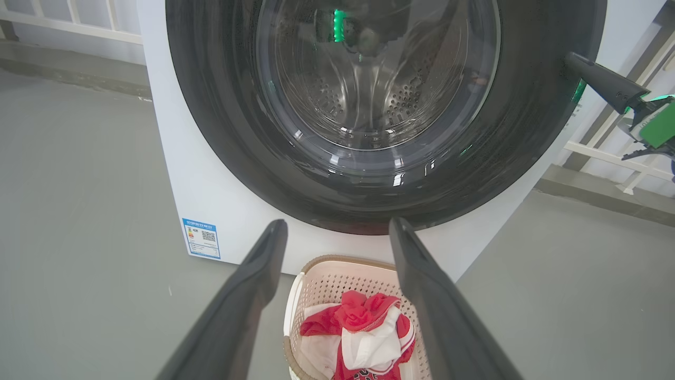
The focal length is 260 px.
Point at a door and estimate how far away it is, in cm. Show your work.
Pixel: (528, 131)
Opposite edges: (193, 117), (569, 117)
Size in the image = 569 - 193 = 376 px
Real size ≈ 47.0 cm
Distance from the camera = focal length * real size / size in the image = 260 * 47.0 / 376 = 32.5 cm
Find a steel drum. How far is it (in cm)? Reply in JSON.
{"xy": [368, 90], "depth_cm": 36.9}
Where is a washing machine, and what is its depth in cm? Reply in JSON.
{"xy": [210, 184], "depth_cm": 44.5}
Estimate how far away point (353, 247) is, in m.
0.51
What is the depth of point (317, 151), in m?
0.41
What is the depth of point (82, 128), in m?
0.87
